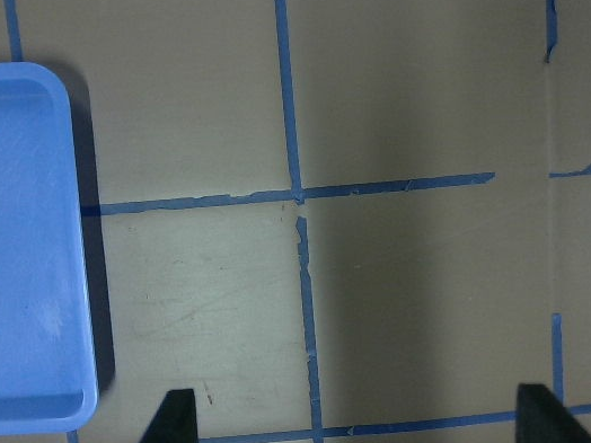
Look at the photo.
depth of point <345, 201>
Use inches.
19.2 in
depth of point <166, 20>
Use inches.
18.3 in
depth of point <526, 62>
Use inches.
18.3 in
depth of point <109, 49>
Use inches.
18.5 in
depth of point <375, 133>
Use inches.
18.8 in
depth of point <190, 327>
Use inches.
20.0 in
